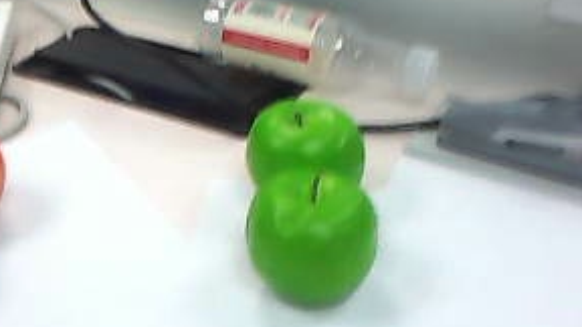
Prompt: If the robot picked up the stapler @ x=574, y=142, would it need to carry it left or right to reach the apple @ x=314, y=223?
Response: Left.

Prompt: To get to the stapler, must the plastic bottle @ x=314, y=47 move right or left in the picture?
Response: Right.

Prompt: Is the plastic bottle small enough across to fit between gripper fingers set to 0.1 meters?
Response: Yes.

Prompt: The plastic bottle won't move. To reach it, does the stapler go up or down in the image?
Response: Up.

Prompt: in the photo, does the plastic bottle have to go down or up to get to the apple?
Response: Down.

